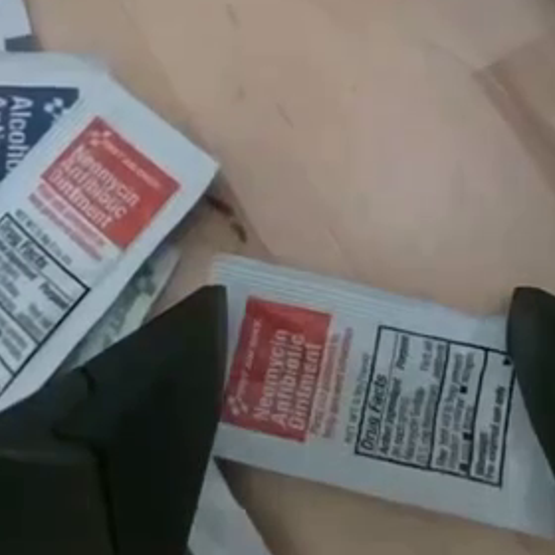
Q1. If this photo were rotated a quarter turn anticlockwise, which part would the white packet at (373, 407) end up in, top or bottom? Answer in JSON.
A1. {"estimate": "top"}

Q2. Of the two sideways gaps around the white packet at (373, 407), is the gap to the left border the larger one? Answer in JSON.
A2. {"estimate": "yes"}

